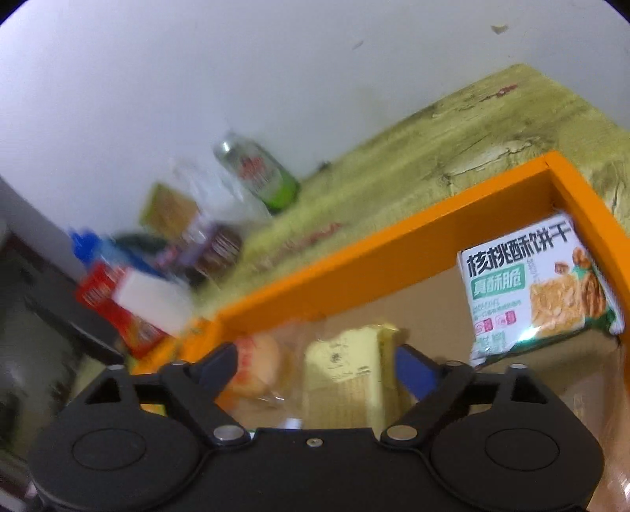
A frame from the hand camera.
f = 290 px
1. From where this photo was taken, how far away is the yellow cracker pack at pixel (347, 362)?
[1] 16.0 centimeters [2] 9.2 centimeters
1
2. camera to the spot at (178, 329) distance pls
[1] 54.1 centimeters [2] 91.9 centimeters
1
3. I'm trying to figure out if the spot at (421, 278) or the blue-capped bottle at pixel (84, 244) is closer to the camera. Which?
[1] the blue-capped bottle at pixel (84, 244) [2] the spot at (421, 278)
2
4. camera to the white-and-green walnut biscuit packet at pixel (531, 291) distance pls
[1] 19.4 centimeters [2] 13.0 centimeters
2
